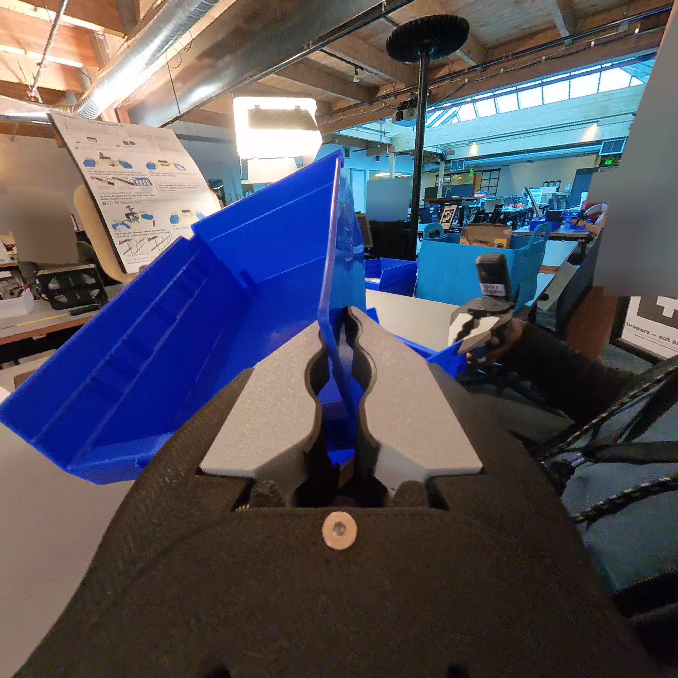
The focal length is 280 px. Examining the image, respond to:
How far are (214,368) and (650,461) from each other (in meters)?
0.373

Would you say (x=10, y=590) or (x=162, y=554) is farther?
(x=10, y=590)

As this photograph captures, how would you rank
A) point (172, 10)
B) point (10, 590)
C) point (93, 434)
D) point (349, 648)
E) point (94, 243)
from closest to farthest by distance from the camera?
point (349, 648), point (93, 434), point (10, 590), point (94, 243), point (172, 10)

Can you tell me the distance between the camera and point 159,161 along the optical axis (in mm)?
789

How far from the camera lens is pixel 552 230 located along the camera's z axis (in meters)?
3.539

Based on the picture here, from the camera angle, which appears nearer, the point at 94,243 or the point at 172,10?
the point at 94,243

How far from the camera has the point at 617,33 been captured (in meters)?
4.001

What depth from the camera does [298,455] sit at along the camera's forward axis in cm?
6.9

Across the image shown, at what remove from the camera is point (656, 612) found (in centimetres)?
16.6

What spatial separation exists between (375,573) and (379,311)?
833mm

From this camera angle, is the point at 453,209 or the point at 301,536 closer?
the point at 301,536

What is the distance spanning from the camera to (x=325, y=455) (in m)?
0.085

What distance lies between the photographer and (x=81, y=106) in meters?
4.564

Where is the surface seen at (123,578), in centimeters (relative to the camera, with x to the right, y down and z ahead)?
(-3.6, 4.0, 4.8)

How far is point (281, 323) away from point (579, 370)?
0.497 m

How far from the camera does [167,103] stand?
13.764 feet

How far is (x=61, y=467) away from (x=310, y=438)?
0.657ft

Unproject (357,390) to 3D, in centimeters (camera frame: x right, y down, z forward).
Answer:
(0.9, 2.4, 13.5)

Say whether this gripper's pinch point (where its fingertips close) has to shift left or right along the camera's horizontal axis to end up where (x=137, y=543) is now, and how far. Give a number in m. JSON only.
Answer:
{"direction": "left", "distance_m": 0.037}

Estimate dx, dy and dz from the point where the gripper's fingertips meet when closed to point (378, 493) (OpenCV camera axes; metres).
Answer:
(0.046, 0.195, 0.179)

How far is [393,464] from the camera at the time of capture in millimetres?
67

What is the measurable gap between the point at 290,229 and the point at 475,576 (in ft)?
1.168

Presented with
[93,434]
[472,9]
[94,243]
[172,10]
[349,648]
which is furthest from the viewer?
[472,9]

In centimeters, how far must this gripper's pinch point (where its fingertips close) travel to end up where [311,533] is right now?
11.4

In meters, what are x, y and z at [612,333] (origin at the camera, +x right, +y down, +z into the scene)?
(0.698, -0.014, 0.726)

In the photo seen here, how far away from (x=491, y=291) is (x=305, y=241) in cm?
35.0

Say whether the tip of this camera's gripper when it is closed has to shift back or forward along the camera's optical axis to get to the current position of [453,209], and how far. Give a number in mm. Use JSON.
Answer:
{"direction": "forward", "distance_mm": 3046}
